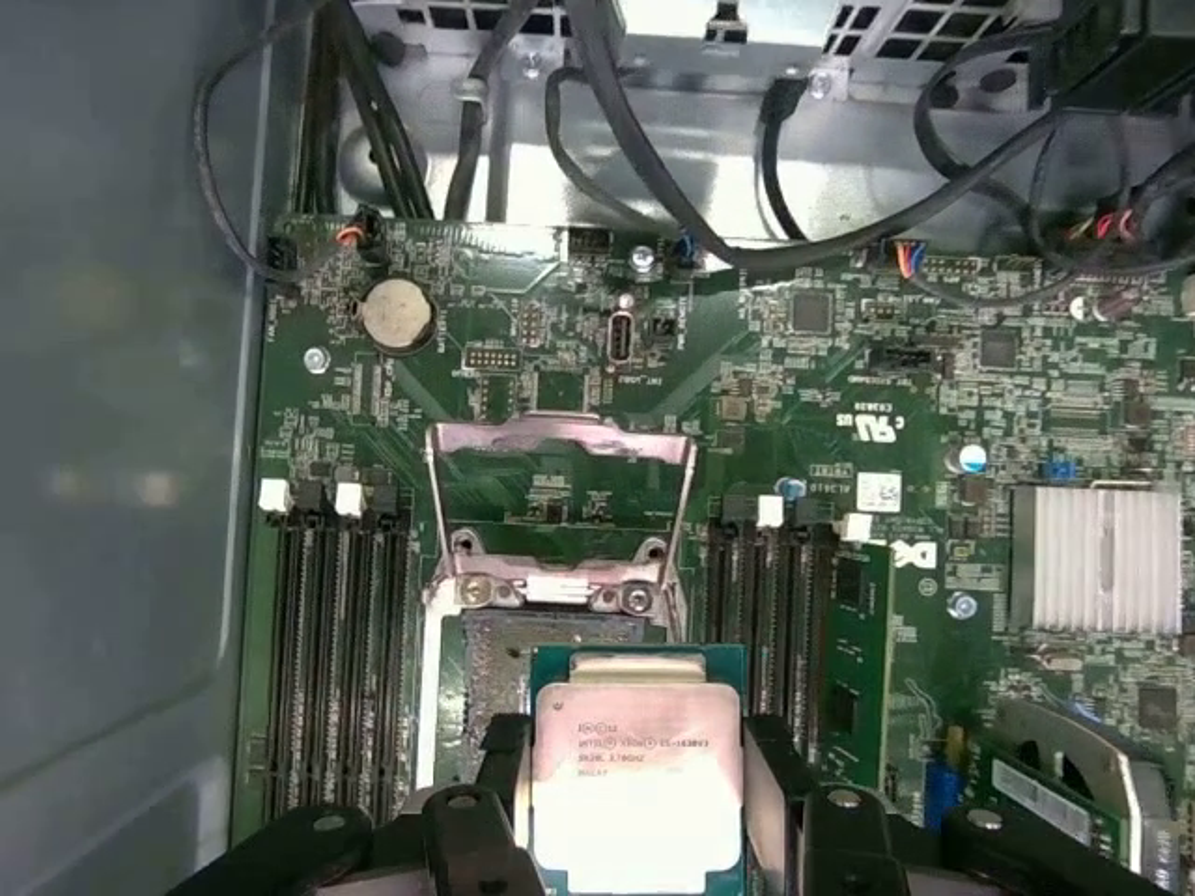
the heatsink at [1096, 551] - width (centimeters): 4.6
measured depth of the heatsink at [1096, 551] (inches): 8.3
